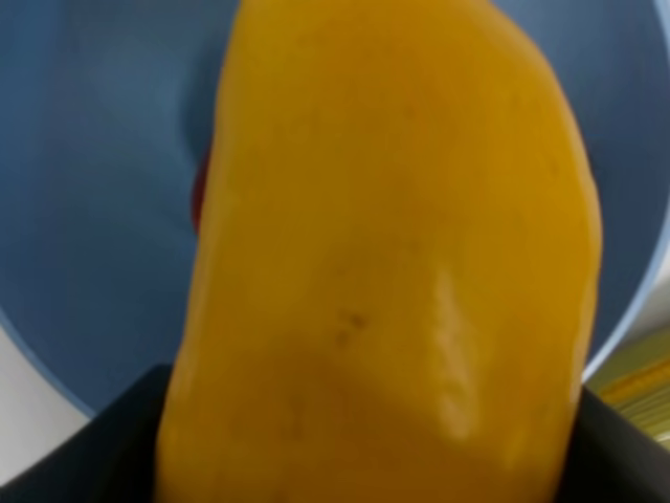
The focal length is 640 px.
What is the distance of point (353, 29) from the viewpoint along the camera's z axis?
0.085 m

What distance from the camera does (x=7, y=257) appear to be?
194 mm

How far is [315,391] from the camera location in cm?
8.3

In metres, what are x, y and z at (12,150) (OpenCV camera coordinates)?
(-0.100, -0.031, 0.197)

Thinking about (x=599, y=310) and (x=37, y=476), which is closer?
(x=37, y=476)

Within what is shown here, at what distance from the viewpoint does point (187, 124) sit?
9.45 inches

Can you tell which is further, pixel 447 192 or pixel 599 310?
pixel 599 310

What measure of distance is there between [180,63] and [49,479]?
174mm

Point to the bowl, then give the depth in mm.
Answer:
[94, 190], 229 mm

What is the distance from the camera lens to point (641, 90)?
0.551 ft

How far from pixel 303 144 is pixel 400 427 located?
0.039 meters

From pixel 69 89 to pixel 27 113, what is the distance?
1.7 centimetres

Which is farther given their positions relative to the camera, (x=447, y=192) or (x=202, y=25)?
(x=202, y=25)

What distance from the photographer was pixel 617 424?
102 millimetres

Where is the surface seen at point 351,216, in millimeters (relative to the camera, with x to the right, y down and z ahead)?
(2, -5, 84)

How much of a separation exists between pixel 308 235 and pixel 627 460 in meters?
0.059

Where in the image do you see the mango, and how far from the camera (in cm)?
(386, 253), 8.4 cm

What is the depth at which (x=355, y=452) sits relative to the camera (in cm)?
8.3

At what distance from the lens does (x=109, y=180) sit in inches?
9.15
